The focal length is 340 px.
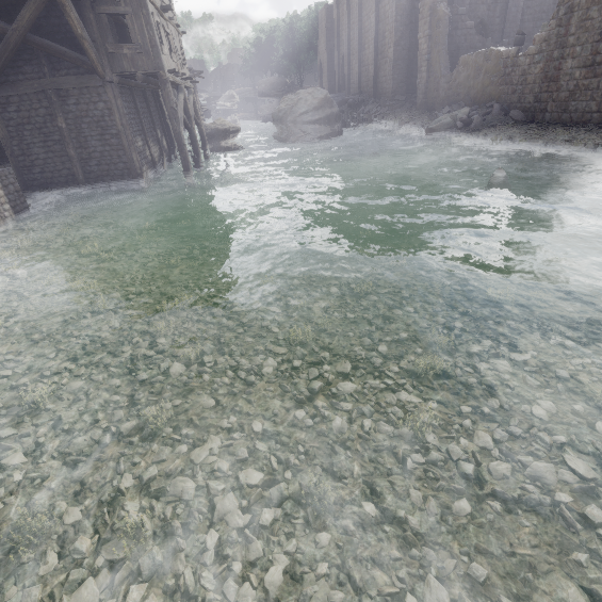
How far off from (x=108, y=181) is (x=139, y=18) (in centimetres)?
677

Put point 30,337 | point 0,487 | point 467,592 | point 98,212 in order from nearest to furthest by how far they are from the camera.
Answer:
point 467,592 → point 0,487 → point 30,337 → point 98,212

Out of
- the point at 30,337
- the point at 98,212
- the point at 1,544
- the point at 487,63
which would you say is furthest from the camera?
the point at 487,63

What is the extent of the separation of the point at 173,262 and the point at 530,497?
7.82 m

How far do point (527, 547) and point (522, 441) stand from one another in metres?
1.10

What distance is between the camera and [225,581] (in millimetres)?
2822

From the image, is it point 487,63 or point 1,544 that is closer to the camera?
point 1,544

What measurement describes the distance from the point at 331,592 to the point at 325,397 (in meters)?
1.99

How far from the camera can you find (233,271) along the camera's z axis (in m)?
7.82

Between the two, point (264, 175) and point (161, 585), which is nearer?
point (161, 585)

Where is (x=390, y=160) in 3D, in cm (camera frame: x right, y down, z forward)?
(457, -730, 1751)

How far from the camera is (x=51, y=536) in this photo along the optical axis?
3130 mm

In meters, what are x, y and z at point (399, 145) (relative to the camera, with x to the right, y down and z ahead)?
(5.66, -9.11, 19.76)

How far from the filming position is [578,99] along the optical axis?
49.1ft

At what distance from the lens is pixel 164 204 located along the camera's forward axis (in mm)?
13195

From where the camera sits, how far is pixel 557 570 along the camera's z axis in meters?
2.88

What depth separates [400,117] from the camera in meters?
26.5

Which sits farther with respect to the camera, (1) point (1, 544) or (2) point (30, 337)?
(2) point (30, 337)

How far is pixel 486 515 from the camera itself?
3242 mm

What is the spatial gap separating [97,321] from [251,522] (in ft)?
15.6

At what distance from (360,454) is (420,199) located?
9977 millimetres

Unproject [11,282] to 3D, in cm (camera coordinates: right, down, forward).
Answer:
(-666, -43, 752)

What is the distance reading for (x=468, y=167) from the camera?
46.6ft
